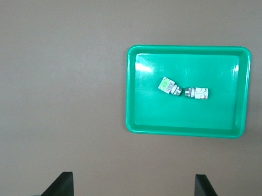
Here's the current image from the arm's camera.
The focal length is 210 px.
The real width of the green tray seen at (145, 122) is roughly 13.4 in.
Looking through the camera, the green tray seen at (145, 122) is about 24.6 in away.
